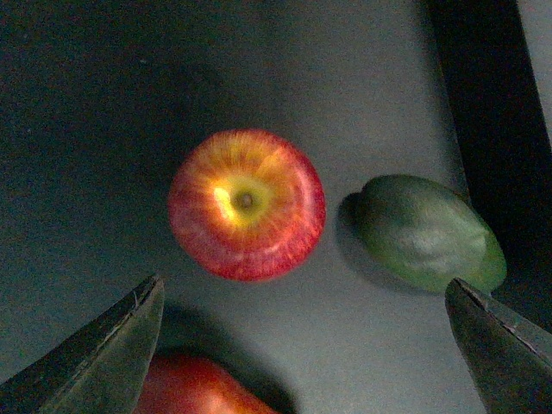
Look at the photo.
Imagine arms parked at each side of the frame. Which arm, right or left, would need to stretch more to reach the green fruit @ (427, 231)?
left
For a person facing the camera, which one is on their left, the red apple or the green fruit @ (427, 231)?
the green fruit
